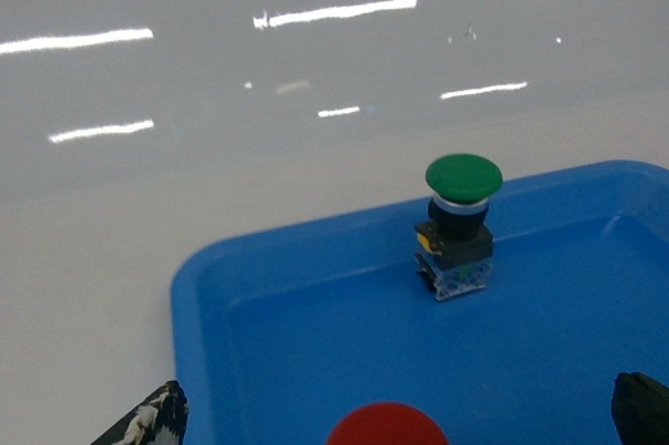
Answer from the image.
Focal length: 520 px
Is the green button thinner than 60 millimeters in width? Yes or no?
Answer:
yes
To be horizontally centred in the wrist-camera photo, does the green button need to move right or left?
Answer:
left
